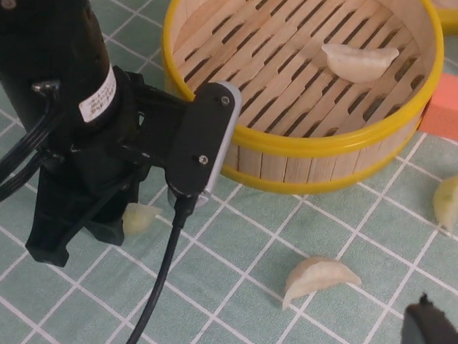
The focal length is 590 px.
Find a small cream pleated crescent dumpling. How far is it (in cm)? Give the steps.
Position in the image: (356, 64)
Edges: (327, 62), (388, 66)
Size in the image = sqrt((388 - 327)^2 + (66 - 62)^2) = 61 px
Physical size ≈ 4.9 cm
Depth = focal length * physical size / size in the image = 590 * 4.9 / 61 = 47.4 cm
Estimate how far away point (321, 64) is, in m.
0.505
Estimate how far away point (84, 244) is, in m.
0.454
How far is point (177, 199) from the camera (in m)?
0.332
